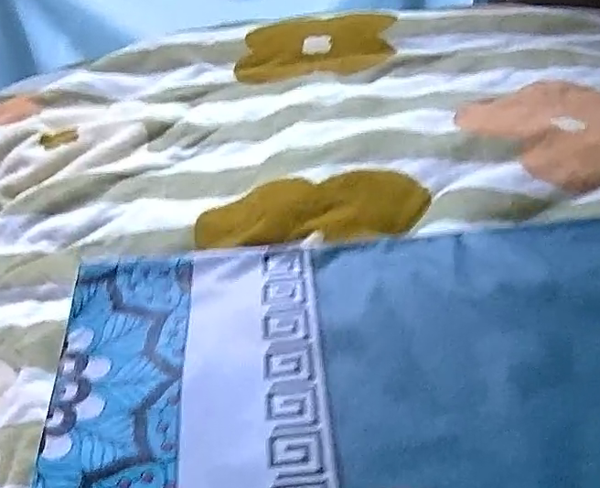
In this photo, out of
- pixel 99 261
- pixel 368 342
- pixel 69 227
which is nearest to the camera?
pixel 368 342

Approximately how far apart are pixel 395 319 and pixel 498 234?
88mm

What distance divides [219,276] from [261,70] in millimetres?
800

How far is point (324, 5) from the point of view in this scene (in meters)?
1.531

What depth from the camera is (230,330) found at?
0.324 metres

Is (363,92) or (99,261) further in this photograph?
(363,92)

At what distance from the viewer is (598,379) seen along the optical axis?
0.271 m

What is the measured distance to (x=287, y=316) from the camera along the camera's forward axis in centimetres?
32.8

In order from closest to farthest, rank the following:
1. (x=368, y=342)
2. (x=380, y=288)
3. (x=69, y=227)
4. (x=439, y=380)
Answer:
(x=439, y=380), (x=368, y=342), (x=380, y=288), (x=69, y=227)

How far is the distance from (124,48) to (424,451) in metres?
1.136

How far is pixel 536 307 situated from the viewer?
0.313 m

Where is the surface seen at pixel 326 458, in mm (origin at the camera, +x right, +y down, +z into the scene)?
(10, 83, 257)

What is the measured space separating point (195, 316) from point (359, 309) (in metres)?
0.082

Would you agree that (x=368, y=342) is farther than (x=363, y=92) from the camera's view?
No

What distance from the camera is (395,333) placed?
310mm

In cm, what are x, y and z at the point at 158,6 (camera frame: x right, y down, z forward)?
(-33.0, -55.2, 148.4)

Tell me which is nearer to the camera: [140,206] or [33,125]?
[140,206]

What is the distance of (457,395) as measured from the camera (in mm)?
274

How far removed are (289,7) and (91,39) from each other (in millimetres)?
458

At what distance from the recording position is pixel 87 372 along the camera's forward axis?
31.2 centimetres

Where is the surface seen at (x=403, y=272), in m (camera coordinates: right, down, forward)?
(0.053, 0.014, 0.346)

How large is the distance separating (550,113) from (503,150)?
0.134 m

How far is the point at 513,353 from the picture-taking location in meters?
0.291
